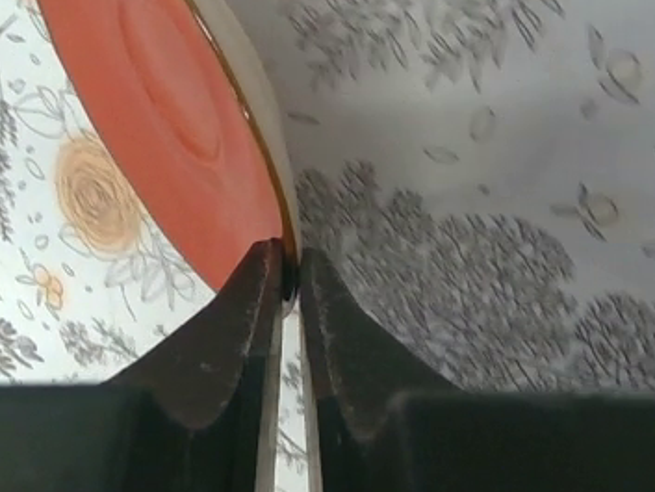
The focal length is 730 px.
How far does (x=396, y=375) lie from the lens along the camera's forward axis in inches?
3.33

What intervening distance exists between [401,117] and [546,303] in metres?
0.051

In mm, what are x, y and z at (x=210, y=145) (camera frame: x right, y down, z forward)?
(-27, -23, 167)

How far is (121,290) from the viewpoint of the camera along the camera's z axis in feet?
0.791

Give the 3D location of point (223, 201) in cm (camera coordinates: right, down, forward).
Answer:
(-2.4, -1.1, 17.1)

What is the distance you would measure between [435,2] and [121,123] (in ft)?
0.282

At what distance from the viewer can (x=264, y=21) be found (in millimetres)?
174

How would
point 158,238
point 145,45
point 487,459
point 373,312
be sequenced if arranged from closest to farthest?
point 487,459, point 145,45, point 373,312, point 158,238

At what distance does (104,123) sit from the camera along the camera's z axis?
0.189 metres

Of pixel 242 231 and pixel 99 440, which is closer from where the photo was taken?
pixel 99 440

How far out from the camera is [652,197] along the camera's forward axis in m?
0.142

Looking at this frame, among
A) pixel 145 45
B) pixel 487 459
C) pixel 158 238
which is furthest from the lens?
pixel 158 238

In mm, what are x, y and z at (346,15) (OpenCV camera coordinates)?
(4, -52, 162)

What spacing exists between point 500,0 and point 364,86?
3.7 centimetres

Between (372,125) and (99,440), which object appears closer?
(99,440)

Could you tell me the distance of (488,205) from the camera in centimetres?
16.1

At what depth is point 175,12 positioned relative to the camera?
0.151m

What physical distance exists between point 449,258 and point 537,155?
0.108 ft

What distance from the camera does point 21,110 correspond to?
0.780 ft

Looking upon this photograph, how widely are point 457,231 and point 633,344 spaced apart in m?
0.043

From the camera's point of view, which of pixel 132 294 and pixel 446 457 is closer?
pixel 446 457

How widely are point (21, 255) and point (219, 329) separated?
0.194 metres

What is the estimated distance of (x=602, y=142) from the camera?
0.143 m
